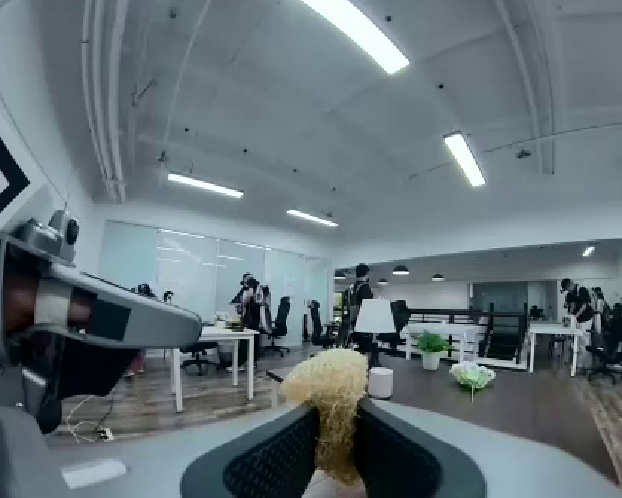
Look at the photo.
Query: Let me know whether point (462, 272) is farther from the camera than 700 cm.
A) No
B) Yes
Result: A
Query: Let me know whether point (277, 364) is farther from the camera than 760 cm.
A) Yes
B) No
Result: B
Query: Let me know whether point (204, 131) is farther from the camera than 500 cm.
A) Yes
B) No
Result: B
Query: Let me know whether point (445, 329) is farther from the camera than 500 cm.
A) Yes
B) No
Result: B
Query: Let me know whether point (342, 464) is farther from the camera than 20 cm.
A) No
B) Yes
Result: A
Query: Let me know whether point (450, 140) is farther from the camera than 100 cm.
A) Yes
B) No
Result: A
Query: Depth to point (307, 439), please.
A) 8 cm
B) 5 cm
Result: A
